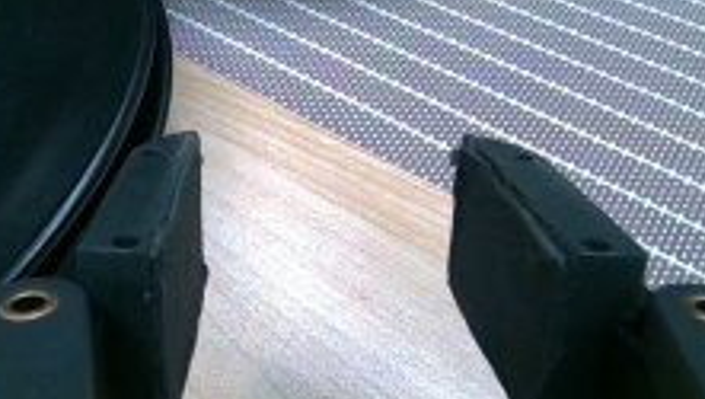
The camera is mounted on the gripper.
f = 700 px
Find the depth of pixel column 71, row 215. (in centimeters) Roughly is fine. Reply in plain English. Looking through the camera, pixel column 71, row 215 is about 11 centimeters away.
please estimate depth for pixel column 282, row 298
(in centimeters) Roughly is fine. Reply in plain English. Pixel column 282, row 298 has a depth from the camera of 14 centimeters.
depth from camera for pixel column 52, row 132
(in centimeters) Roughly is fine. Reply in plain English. The picture puts pixel column 52, row 132 at a depth of 13 centimeters.
